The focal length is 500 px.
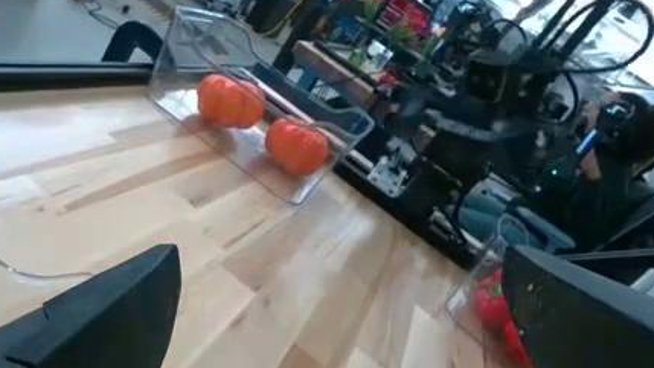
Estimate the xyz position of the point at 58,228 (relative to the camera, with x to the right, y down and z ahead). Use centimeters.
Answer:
(-17.9, 2.9, 31.9)

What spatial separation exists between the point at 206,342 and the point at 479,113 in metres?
0.39

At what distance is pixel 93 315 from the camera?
7.0 cm

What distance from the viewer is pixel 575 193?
2053 millimetres

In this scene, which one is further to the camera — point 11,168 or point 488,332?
point 488,332

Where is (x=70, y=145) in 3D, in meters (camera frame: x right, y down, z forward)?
(-0.215, -0.032, 0.402)

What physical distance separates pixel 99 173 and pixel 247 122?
0.24 m

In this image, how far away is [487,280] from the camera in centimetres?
62.9

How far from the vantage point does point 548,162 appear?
51.5cm

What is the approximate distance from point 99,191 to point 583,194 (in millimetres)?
2081

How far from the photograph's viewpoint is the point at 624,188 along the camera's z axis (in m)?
2.11

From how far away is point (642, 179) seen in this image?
7.096 feet

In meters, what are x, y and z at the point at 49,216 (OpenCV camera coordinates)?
(-0.188, 0.022, 0.323)

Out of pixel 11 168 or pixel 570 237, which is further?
pixel 570 237

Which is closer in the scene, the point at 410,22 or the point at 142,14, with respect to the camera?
the point at 410,22

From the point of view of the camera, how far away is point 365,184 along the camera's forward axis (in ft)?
2.46

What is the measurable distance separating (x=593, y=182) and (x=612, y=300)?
221.1 centimetres

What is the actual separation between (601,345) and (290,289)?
356mm

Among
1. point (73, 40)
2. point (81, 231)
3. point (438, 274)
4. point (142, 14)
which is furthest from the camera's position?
point (142, 14)

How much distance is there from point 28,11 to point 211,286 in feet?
10.35

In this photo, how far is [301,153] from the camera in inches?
23.73

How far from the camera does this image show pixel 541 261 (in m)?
0.10

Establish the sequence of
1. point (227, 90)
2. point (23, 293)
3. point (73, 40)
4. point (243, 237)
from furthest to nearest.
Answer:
point (73, 40), point (227, 90), point (243, 237), point (23, 293)
